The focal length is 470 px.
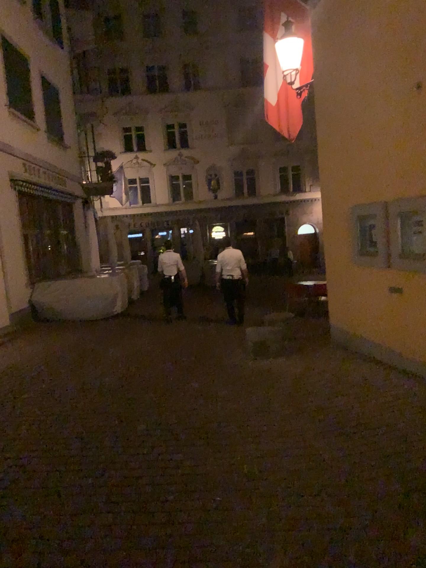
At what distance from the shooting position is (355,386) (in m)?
4.51

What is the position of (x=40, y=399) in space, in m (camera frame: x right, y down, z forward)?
(-1.69, 1.19, 4.64)

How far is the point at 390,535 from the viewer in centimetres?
232

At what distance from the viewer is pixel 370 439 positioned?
11.1ft

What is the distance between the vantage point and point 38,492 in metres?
2.91

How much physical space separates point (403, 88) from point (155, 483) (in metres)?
4.05

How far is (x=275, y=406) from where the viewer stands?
422 cm

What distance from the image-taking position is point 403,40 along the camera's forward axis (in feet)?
14.3

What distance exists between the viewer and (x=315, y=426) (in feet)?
12.1

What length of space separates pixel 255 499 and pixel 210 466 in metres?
0.51

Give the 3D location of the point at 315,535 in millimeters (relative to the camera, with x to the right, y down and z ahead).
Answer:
(516, 1287, 2365)

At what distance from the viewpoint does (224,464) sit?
3166 millimetres

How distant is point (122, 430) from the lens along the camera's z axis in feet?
12.5

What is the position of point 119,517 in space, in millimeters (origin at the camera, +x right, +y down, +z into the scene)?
(-510, 1322, 2611)
